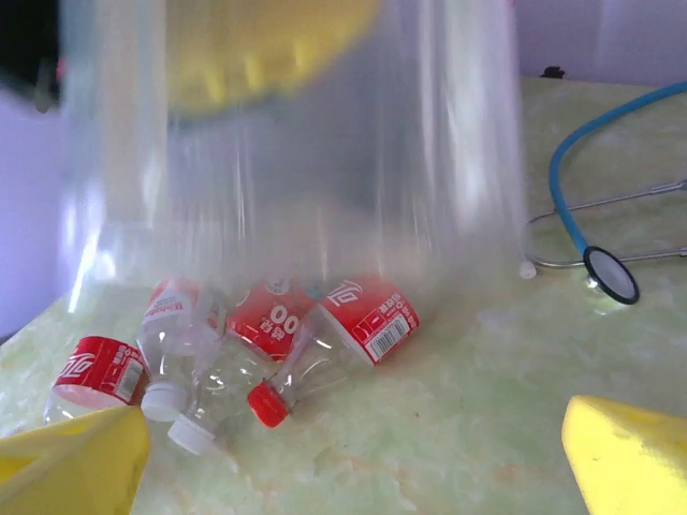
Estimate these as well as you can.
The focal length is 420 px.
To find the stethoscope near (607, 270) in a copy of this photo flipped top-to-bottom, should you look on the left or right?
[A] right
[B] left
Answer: [A] right
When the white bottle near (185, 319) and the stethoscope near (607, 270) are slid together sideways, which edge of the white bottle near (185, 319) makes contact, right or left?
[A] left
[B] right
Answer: [B] right
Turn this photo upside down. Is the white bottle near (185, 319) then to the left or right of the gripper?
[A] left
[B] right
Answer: [B] right
